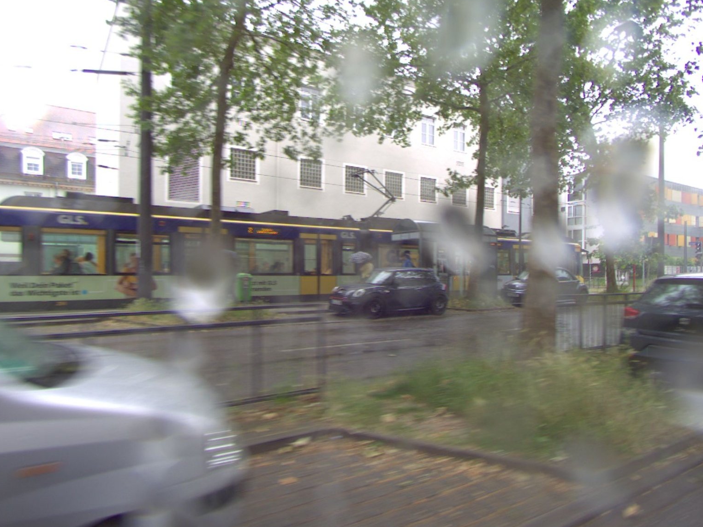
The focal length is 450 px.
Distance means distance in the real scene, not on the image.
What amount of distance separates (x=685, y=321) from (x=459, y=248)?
12.2 meters

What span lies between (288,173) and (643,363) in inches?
824

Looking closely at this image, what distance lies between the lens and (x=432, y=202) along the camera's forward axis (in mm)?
30977

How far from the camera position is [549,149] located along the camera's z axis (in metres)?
5.16

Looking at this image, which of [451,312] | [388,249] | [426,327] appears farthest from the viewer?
[388,249]

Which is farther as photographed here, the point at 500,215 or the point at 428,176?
the point at 500,215

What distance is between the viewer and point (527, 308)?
5.01 m

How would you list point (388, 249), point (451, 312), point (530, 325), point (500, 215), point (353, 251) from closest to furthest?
point (530, 325) → point (451, 312) → point (353, 251) → point (388, 249) → point (500, 215)

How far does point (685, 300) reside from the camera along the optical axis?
5.59 metres

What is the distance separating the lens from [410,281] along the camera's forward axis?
13.7 m

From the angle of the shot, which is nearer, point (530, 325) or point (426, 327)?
point (530, 325)

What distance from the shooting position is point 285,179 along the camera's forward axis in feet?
80.5

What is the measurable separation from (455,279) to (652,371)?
14.8m

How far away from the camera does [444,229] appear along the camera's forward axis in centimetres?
1724

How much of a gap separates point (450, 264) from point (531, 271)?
12.7 meters

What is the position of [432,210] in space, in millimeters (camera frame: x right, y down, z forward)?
(5445, -3441, 30855)

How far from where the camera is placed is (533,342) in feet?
16.4

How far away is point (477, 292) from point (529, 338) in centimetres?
1191

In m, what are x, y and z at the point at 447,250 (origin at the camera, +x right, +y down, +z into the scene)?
(4.24, -0.57, 20.50)

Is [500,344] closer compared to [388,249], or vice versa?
[500,344]

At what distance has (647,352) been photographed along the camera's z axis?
230 inches

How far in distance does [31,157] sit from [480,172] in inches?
1726

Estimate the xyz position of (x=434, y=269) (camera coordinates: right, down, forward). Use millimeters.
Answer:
(3274, 254, 18121)
